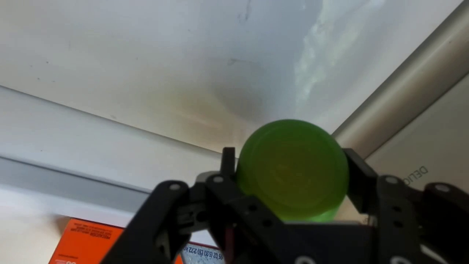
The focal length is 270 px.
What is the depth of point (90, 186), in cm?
34.6
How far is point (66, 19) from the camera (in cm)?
17.4
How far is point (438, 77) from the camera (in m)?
0.193
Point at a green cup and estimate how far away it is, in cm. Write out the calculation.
Position in the image: (293, 172)
Edges: (250, 136), (341, 203)
Span in pixels = √((341 - 250)² + (203 - 136)²) = 113 px
True span ≈ 5.9 cm
Depth = focal length · true span / span in pixels = 270 · 5.9 / 113 = 14.1 cm
